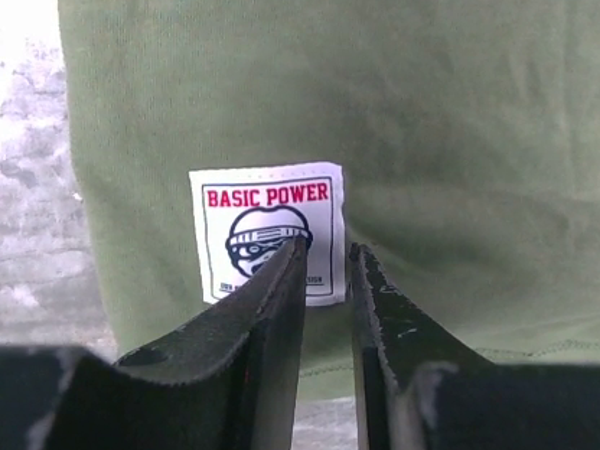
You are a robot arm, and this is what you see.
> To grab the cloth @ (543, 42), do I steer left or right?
right
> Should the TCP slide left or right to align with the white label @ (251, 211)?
left
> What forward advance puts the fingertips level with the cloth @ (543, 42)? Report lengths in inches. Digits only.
1.5
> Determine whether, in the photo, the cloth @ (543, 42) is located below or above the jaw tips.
above
